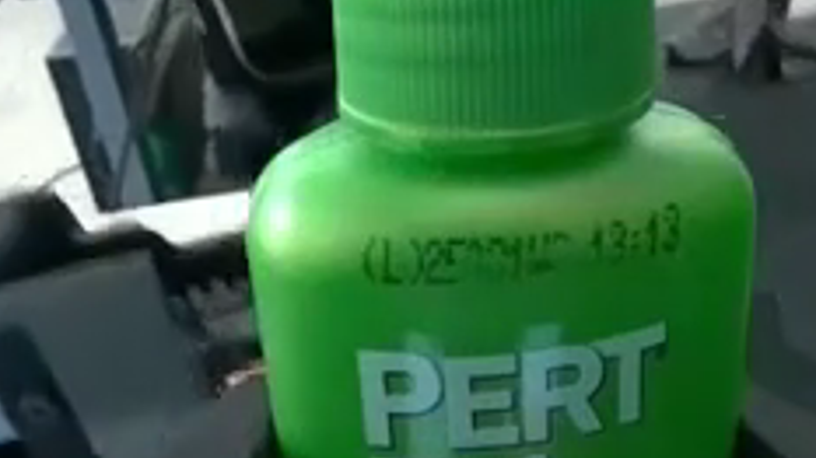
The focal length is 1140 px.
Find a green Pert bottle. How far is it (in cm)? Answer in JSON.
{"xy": [502, 232], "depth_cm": 7.8}
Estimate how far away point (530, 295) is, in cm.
7.8
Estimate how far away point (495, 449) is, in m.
0.083
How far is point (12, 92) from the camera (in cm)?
355.0
